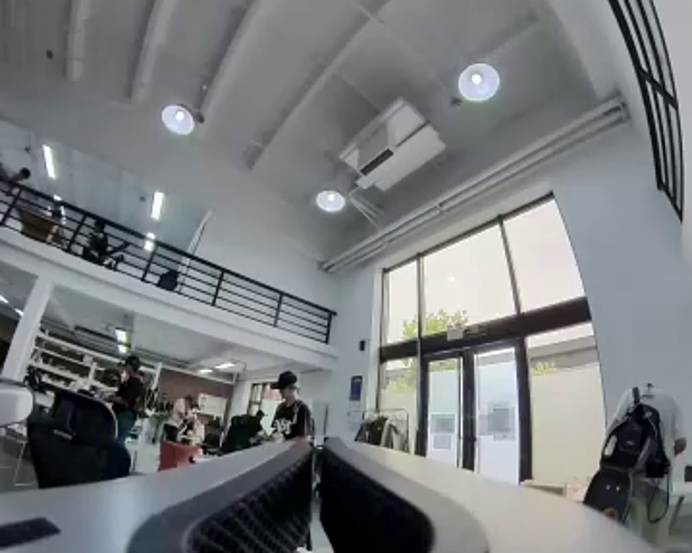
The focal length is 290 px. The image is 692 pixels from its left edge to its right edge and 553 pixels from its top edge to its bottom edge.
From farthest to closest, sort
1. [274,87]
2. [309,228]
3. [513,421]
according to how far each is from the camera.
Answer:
[309,228], [274,87], [513,421]

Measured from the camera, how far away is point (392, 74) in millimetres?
4257

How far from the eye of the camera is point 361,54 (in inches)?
160.02

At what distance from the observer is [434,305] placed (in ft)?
16.553

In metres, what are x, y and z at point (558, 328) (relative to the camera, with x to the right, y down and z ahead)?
(2.799, 0.636, 3.353)

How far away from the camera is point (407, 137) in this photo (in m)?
4.378

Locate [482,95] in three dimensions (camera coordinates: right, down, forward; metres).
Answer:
(1.812, -2.396, 3.376)

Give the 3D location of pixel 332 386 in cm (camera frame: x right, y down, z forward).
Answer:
(-26.5, 228.8, 577.1)

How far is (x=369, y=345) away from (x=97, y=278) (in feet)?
16.042

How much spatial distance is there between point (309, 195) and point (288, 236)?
106.3 centimetres

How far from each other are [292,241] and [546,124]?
5.369 metres

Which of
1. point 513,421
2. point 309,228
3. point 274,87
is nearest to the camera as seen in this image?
point 513,421

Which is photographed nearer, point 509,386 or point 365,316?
point 509,386

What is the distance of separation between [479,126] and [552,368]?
404.9 centimetres

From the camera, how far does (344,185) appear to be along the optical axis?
621.0 centimetres

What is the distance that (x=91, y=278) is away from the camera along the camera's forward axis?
11.903ft

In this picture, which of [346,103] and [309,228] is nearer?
[346,103]

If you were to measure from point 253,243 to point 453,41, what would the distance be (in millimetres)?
5198

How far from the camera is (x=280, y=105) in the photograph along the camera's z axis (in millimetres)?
4937

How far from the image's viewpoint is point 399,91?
446.6 cm

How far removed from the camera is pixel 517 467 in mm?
3060

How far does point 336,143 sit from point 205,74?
9.184 ft

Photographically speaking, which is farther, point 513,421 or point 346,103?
point 346,103
